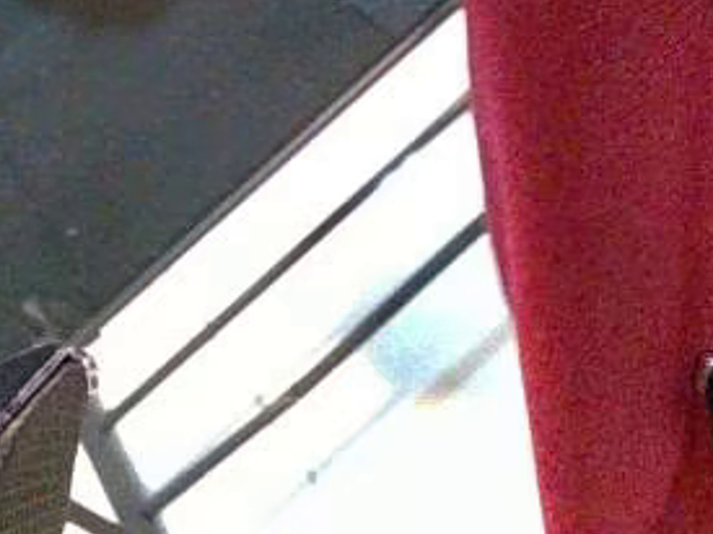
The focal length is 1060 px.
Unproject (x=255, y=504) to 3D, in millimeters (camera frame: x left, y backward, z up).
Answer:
(87, -917, -204)

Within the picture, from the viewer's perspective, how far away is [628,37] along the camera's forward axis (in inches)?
3.48

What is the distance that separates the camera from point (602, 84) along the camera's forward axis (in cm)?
9.1

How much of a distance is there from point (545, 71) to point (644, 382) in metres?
0.034

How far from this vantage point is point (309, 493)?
2.972 ft

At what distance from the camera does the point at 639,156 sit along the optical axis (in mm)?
95

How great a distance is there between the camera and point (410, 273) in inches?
37.30

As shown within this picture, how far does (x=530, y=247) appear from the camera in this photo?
10.0 cm

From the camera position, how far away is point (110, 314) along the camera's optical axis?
1024mm

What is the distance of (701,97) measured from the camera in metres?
0.093

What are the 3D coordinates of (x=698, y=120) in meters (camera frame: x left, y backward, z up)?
(-0.031, -0.095, 0.013)

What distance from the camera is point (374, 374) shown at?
3.042ft

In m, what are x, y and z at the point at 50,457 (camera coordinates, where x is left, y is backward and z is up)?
(0.028, -0.095, -0.017)
